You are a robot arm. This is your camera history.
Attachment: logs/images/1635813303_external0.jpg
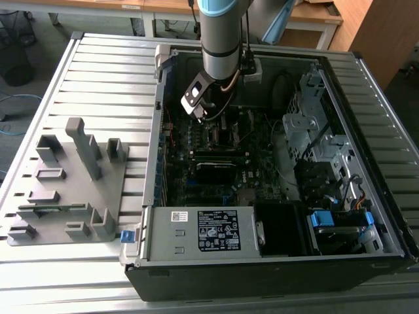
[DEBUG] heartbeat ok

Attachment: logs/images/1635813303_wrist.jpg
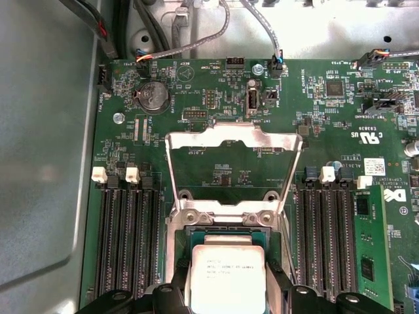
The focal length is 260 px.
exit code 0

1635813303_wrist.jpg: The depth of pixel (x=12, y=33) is 10.9 cm.
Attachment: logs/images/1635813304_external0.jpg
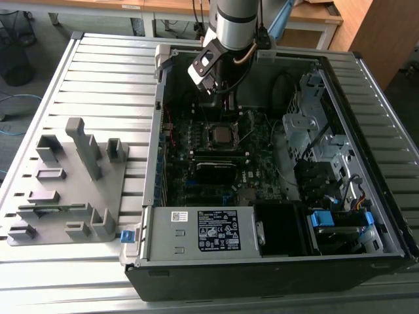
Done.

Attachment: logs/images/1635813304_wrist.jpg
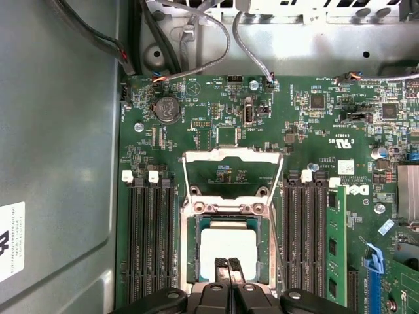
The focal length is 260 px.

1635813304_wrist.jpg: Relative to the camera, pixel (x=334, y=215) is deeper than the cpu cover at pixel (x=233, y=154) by 3.2 cm.
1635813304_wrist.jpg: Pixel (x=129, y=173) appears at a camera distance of 19.5 cm.
